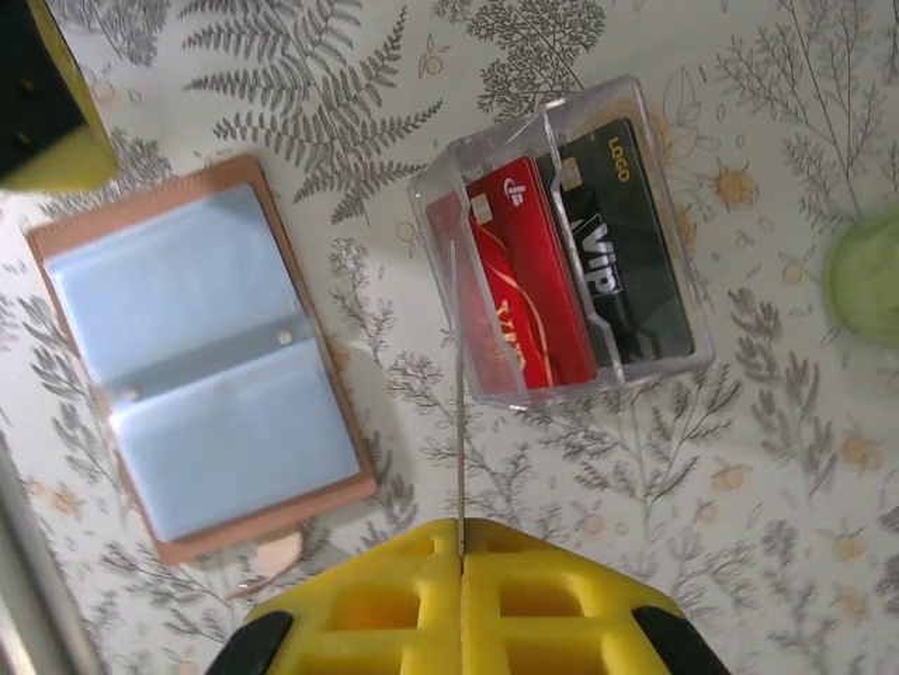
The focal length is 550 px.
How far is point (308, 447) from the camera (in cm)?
24.0
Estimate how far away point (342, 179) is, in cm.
24.2
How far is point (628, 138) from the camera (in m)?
0.186
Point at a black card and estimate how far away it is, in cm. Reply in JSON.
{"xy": [607, 196], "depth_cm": 19.7}
